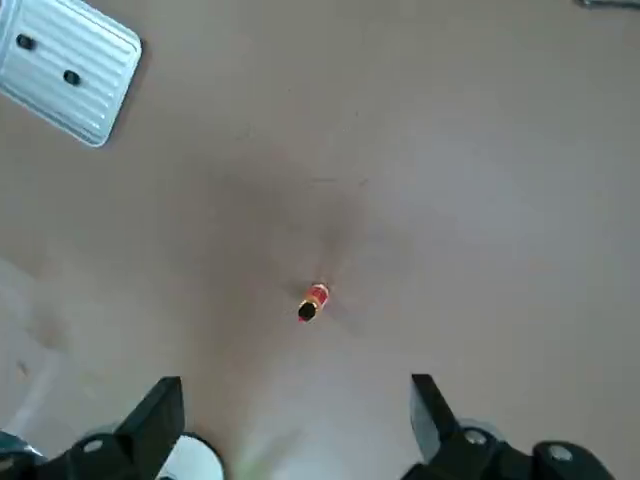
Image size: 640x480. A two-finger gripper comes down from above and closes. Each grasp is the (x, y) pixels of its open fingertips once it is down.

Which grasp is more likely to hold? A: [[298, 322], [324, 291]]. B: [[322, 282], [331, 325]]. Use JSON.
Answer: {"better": "A", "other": "misses"}

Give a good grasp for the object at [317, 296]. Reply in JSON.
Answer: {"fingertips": [[299, 295], [325, 314]]}

